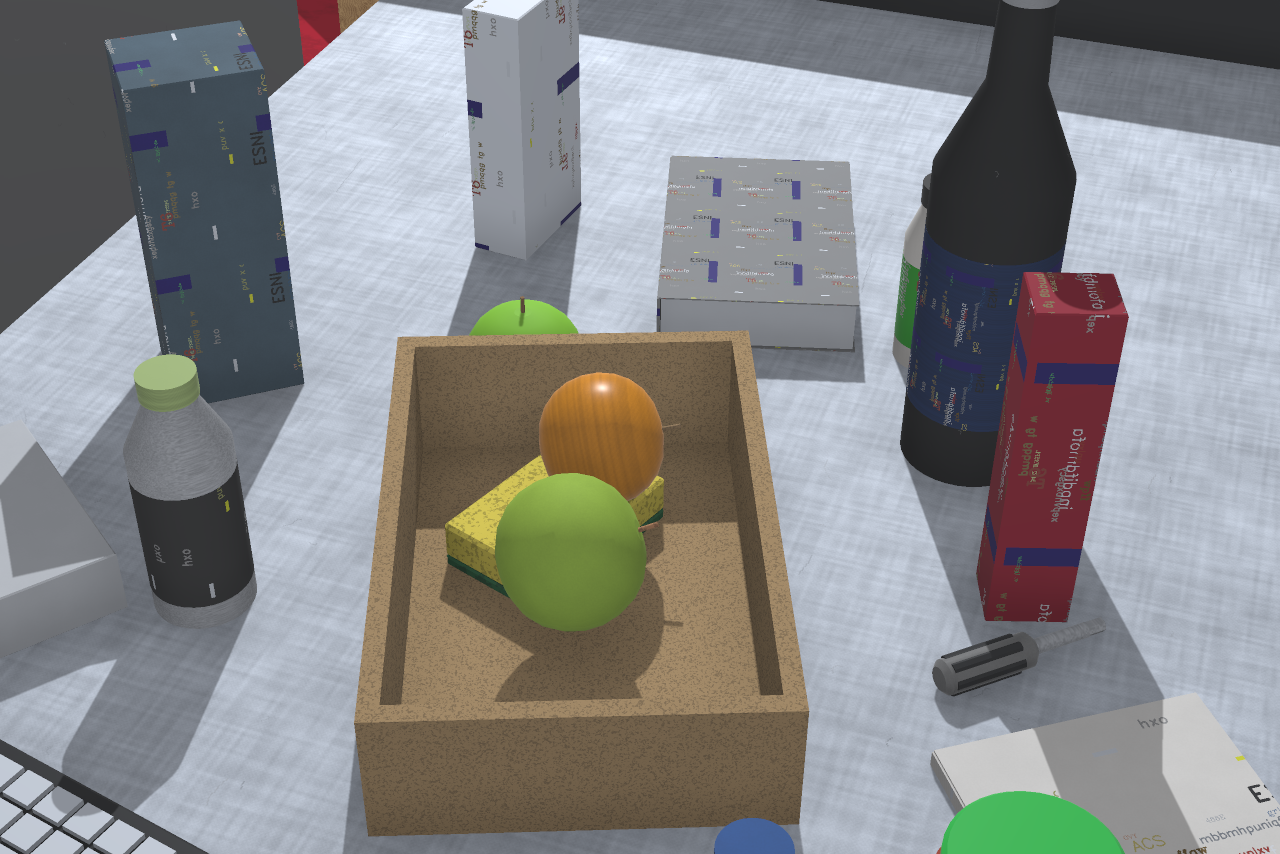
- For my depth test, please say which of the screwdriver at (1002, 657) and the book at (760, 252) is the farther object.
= book
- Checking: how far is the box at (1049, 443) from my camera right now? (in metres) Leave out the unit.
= 0.889
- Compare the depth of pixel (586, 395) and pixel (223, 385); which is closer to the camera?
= pixel (586, 395)
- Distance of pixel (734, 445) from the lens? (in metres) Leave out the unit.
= 1.033
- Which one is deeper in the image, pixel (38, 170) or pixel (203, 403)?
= pixel (38, 170)
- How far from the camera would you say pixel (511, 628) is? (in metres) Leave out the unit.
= 0.950
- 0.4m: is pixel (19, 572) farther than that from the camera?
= Yep.
